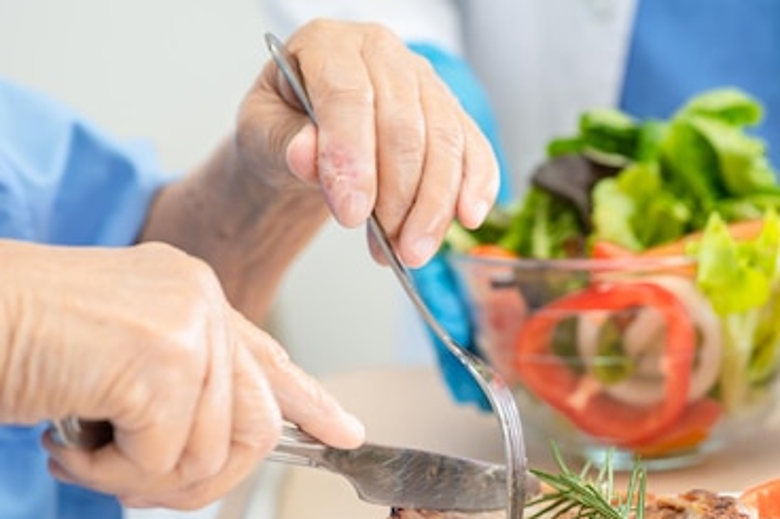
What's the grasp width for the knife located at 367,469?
Approximately 0.8 inches.
